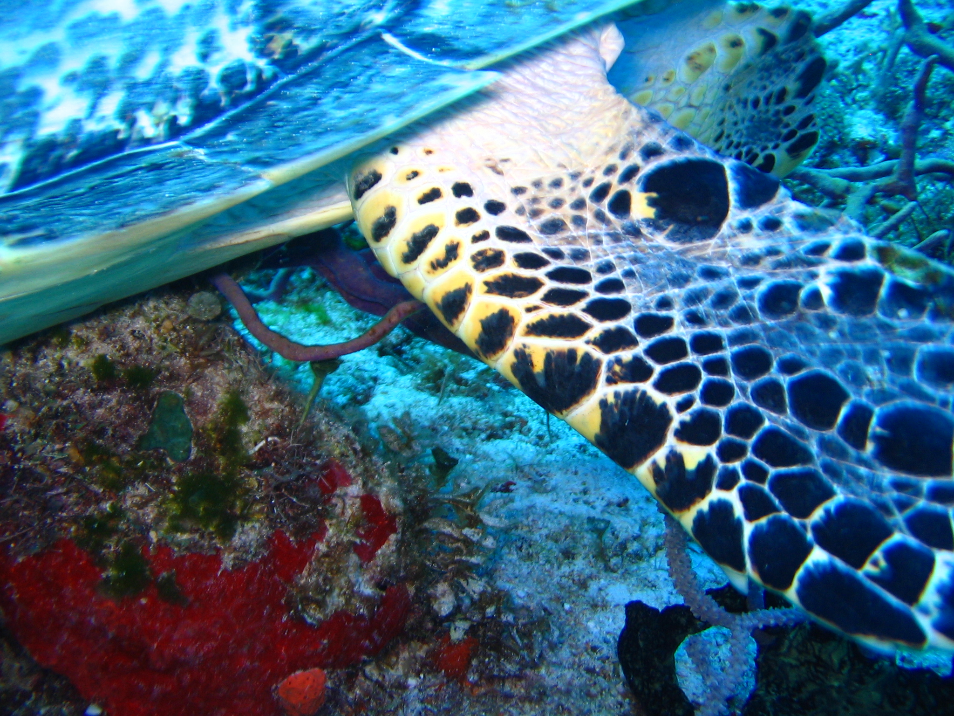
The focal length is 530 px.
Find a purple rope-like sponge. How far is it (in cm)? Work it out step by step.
Position in the image: (299, 347)
Edges: (213, 283), (386, 334)
Size in the image = √((386 - 213)² + (334 - 283)²) = 180 px
True size ≈ 14.0 cm
Depth = focal length × true size / size in the image = 530 × 14.0 / 180 = 41.2 cm
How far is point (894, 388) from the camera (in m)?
0.288
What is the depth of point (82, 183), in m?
0.255
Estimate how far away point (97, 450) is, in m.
0.344
